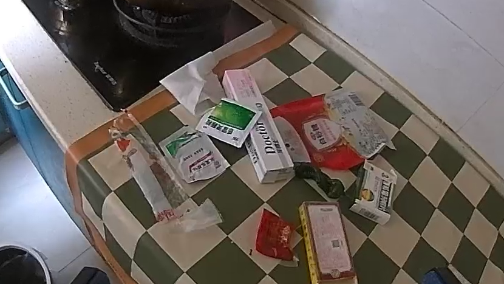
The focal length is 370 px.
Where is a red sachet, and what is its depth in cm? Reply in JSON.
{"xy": [275, 236], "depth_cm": 51.4}
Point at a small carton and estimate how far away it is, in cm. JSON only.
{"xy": [375, 194], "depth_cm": 58.8}
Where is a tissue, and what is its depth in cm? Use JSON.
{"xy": [193, 84], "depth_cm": 60.3}
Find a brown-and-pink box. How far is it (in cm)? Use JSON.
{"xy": [326, 249], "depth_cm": 51.4}
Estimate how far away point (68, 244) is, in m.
1.069
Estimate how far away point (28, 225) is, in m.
1.059
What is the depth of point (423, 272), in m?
0.553
